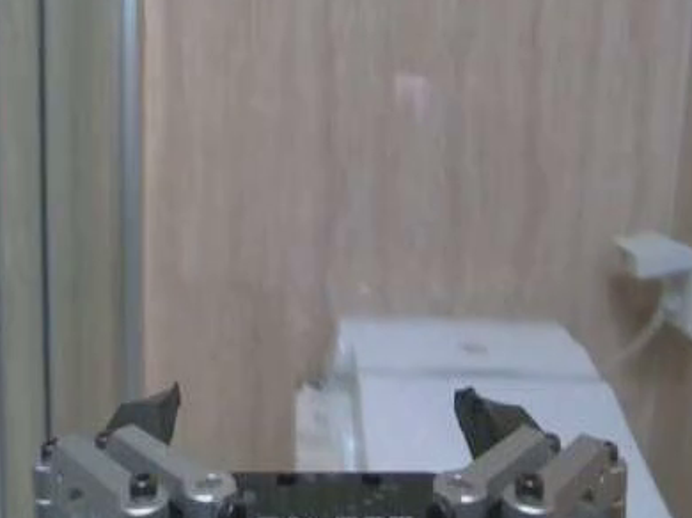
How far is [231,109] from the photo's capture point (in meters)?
1.099

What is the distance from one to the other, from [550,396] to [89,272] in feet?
2.641

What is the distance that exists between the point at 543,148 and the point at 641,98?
0.691 ft

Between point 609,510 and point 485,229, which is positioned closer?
point 609,510

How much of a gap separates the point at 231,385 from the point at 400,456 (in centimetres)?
49.4

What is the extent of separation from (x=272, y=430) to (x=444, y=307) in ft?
1.316

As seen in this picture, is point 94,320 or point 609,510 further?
point 94,320

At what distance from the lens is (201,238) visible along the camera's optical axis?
1125 mm

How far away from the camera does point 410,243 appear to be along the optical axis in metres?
1.174

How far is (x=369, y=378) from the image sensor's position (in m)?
0.884

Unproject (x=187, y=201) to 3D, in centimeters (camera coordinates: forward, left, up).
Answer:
(111.3, 31.6, 8.4)

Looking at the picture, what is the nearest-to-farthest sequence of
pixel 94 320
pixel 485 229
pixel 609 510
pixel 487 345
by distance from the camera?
pixel 609 510
pixel 487 345
pixel 94 320
pixel 485 229

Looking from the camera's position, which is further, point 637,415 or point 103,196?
point 637,415

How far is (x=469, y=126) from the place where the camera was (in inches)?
45.38

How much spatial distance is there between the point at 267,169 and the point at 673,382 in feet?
2.915

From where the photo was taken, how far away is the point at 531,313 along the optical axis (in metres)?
1.226

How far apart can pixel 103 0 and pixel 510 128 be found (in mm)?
799

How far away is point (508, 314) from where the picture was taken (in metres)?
1.220

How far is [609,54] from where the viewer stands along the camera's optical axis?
1170 mm

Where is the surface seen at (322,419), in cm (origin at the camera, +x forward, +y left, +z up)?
(91.5, 4.1, -19.1)

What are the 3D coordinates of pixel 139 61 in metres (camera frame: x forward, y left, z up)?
(1.056, 0.395, 0.281)

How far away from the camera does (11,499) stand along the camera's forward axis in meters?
0.732

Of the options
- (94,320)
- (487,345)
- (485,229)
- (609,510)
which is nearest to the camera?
(609,510)
